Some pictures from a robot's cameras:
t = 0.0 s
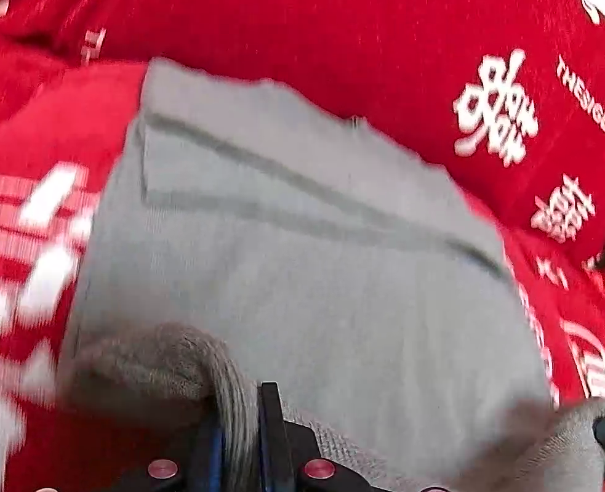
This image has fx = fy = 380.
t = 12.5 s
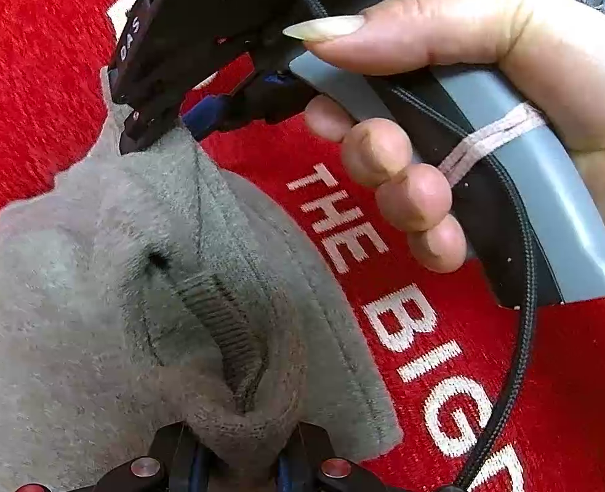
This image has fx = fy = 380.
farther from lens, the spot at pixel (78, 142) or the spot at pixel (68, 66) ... The spot at pixel (78, 142).
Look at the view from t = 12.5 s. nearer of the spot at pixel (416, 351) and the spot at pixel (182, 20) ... The spot at pixel (182, 20).
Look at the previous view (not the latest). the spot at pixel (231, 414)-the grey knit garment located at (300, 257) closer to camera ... The spot at pixel (231, 414).
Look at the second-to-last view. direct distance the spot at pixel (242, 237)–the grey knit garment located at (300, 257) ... 3.7 cm.
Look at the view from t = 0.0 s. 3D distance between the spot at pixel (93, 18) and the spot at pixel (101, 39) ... 3.3 cm.
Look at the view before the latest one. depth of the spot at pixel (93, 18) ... 37.3 cm.
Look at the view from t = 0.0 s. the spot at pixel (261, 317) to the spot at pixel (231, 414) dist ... 9.8 cm.
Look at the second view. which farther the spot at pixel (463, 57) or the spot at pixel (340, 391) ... The spot at pixel (340, 391).
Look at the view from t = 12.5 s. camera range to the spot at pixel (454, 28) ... 7.9 cm.
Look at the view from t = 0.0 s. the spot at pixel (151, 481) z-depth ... 6.2 cm.
